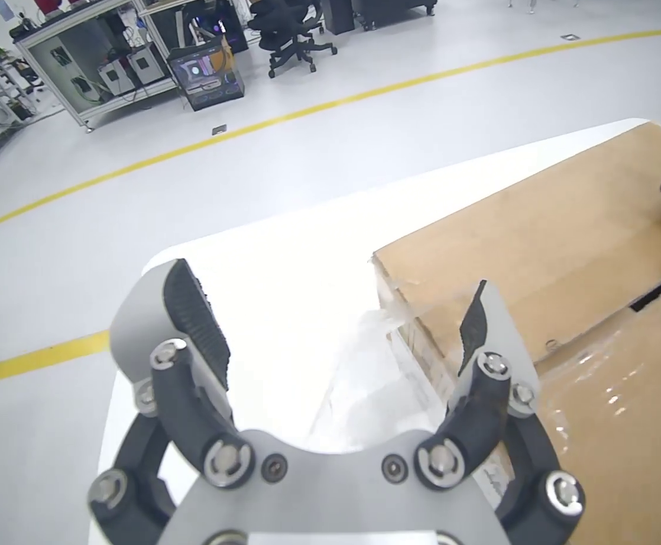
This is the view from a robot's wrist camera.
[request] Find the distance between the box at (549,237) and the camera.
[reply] Close to 0.6 feet.
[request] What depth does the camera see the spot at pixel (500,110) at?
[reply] About 5.3 feet from the camera.
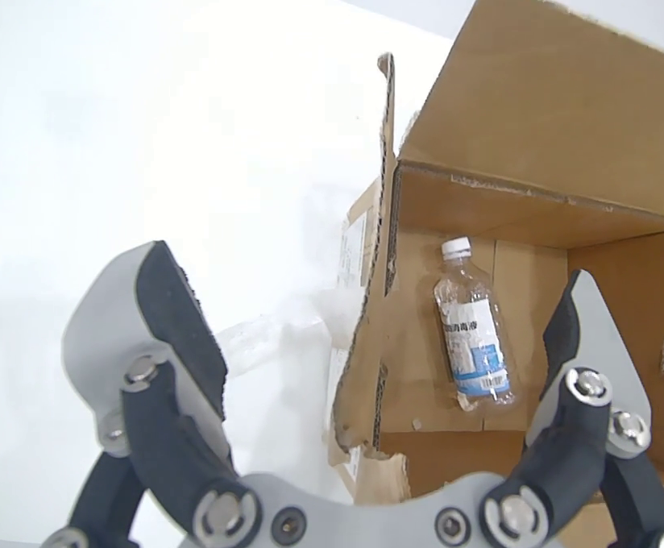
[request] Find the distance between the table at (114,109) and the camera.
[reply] Close to 1.3 feet.
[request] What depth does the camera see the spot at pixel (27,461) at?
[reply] About 1.1 feet from the camera.
